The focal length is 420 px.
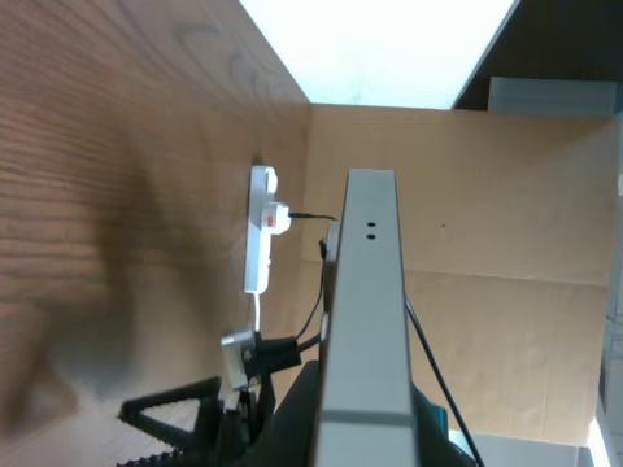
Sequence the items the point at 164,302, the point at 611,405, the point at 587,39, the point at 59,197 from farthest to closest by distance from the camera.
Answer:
1. the point at 611,405
2. the point at 587,39
3. the point at 164,302
4. the point at 59,197

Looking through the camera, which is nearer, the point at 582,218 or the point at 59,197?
the point at 59,197

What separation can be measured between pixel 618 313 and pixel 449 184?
275.8 cm

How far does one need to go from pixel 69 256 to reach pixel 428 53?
618 mm

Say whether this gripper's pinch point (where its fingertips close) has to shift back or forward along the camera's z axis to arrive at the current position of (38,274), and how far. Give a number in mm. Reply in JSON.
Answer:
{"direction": "forward", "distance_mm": 193}

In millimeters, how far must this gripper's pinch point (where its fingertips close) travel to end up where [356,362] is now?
23

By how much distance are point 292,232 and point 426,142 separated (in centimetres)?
39.9

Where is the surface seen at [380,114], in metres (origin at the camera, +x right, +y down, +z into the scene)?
(0.176, -0.299, 1.050)

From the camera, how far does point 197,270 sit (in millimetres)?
523

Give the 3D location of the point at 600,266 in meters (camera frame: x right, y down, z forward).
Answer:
(0.695, 0.080, 0.944)

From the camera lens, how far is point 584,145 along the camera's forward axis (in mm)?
948

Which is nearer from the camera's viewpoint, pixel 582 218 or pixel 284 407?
pixel 284 407

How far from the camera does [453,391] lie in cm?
103.0

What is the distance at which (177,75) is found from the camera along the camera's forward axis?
1.425ft

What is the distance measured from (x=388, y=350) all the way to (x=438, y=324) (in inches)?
40.35

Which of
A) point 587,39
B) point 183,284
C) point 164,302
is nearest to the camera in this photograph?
point 164,302

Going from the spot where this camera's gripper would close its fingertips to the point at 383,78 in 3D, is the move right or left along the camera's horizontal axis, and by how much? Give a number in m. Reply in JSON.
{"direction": "right", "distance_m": 0.138}

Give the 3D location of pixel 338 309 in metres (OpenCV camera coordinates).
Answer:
(0.006, 0.016, 0.086)

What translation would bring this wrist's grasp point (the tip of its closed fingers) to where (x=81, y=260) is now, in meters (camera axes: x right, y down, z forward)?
(-0.176, -0.014, 0.230)

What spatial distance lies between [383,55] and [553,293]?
2.288 feet

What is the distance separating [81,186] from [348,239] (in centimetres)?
27.8

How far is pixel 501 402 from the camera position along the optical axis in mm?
1006

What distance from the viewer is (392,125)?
3.427 feet

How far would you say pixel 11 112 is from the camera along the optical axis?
0.258m

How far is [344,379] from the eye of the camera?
0.071m

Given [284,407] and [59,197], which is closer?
[284,407]

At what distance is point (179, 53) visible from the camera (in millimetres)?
436
